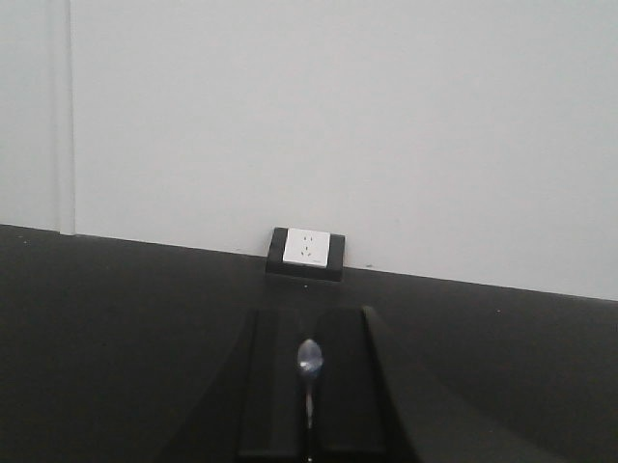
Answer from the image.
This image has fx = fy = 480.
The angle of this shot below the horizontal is 16 degrees.
